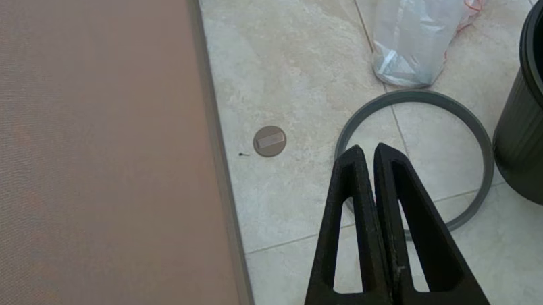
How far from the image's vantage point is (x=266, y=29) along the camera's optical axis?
32.39 inches

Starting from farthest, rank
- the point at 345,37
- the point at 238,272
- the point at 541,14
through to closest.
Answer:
the point at 345,37, the point at 238,272, the point at 541,14

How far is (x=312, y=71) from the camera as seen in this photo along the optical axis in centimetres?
76.9

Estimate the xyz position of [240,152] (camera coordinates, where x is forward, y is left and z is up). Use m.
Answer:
(0.732, 0.048, 0.000)

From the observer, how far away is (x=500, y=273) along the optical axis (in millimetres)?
582

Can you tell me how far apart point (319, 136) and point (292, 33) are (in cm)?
21.3

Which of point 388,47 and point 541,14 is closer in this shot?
point 541,14

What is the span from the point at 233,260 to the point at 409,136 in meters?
0.333

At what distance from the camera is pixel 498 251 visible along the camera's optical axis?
0.593 m

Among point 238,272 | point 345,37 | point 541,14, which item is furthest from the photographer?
point 345,37

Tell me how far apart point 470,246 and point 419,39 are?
0.322 metres

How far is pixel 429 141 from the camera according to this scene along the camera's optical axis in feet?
2.221

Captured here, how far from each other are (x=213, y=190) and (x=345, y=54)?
0.337m

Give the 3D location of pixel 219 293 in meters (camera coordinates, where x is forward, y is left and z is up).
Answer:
(0.551, 0.063, -0.175)

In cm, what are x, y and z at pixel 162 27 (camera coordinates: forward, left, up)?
(67.5, 15.4, 18.0)

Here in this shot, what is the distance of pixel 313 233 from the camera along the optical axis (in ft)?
2.170

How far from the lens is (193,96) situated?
684 millimetres

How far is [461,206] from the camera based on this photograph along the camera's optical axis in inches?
24.79

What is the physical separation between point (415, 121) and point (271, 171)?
245 mm

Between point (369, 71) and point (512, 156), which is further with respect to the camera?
point (369, 71)

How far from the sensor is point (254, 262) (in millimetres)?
651

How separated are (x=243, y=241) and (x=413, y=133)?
31.7 centimetres
